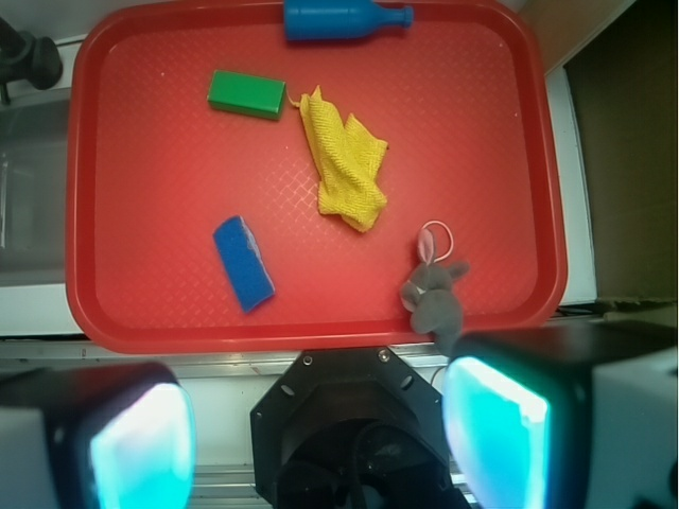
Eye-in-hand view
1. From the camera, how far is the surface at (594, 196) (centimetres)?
Maybe 29.6 centimetres.
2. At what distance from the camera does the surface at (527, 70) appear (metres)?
I'd say 0.293 metres.
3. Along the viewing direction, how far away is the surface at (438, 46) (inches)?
I'd estimate 11.9 inches.
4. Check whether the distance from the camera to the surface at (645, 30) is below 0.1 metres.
No
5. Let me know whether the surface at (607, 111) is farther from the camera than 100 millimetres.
Yes
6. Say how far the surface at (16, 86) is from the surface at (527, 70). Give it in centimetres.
They're about 48.3 centimetres apart.
